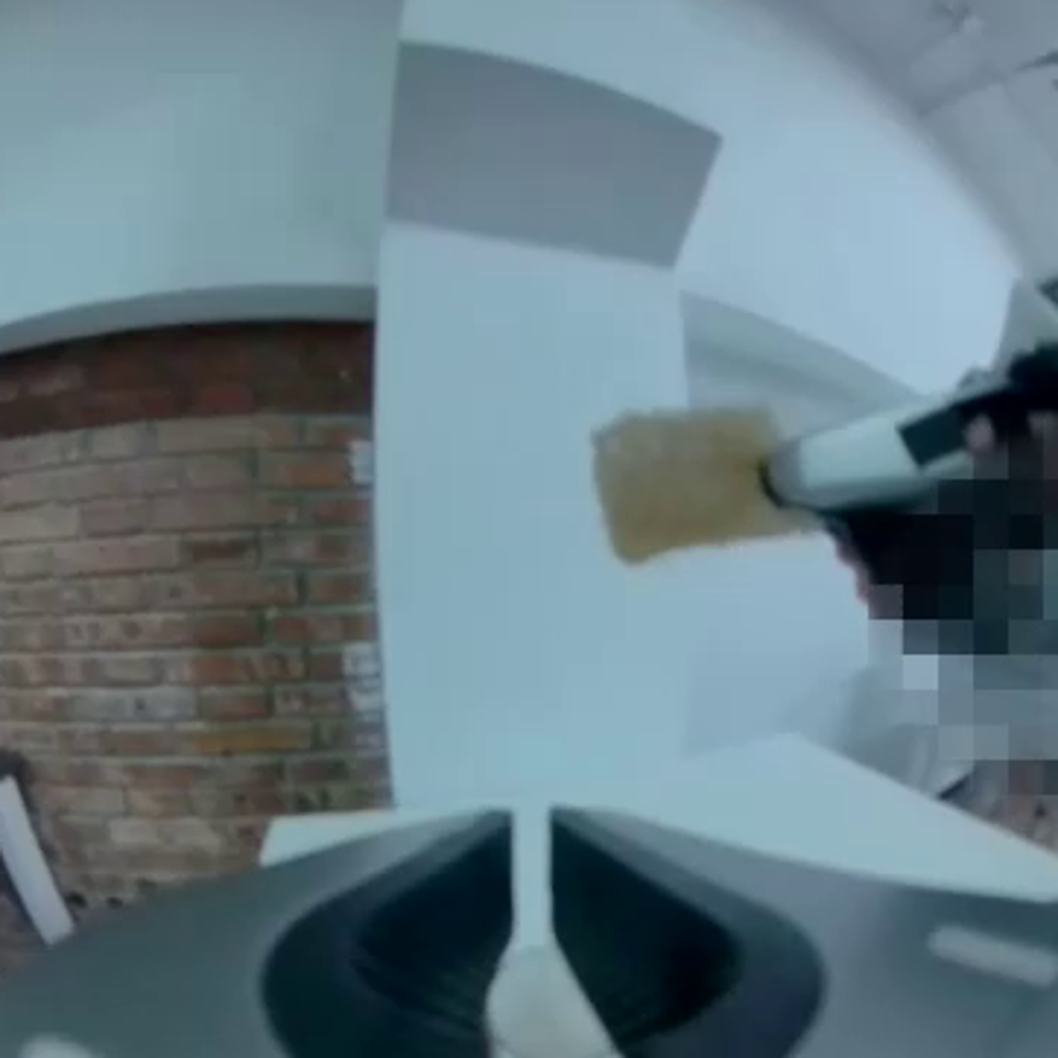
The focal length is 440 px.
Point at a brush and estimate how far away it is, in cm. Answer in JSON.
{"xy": [688, 480], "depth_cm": 16.2}
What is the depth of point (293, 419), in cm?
58.9
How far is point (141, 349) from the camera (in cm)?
49.5
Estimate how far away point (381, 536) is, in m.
0.47
